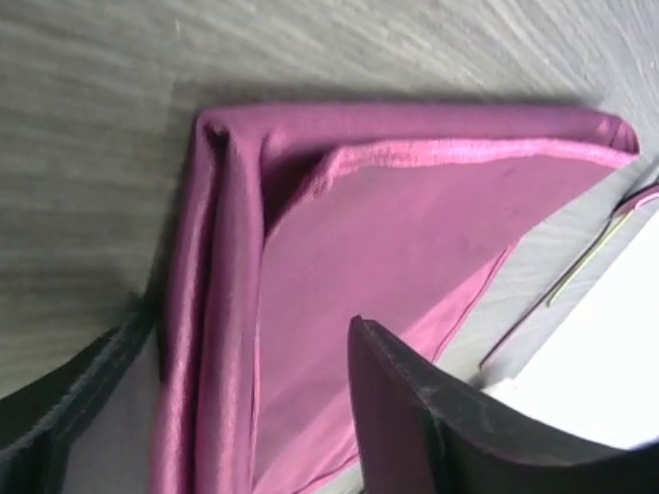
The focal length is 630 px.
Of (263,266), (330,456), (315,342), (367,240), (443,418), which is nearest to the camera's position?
(443,418)

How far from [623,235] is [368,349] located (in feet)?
1.95

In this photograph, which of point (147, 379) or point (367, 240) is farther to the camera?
point (367, 240)

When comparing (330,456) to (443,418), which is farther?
(330,456)

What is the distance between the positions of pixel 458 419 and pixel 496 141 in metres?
0.14

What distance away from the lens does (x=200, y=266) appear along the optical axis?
5.23 inches

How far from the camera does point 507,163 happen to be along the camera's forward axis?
22.9 cm

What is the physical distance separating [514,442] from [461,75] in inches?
5.31

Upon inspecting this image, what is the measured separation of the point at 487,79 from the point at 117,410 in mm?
151

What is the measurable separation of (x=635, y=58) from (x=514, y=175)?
105mm

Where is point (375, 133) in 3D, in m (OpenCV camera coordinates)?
(0.011, -0.028, 0.158)

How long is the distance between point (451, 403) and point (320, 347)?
13.8 centimetres

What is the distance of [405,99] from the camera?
0.564 feet

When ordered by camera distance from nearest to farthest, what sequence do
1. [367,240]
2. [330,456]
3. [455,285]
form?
[367,240]
[455,285]
[330,456]

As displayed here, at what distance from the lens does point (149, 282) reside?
14.0 cm

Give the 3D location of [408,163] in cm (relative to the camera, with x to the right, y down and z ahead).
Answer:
(2.1, -2.3, 17.6)

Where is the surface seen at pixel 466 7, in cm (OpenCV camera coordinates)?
(3.5, -6.1, 16.5)

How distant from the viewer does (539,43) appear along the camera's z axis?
8.30 inches

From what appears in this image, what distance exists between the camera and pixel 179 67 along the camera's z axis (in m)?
0.11

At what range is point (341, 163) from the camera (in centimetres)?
15.0

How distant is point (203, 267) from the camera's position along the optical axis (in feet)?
0.44

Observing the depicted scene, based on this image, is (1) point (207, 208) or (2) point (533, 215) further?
(2) point (533, 215)

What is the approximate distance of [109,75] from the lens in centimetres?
9.8
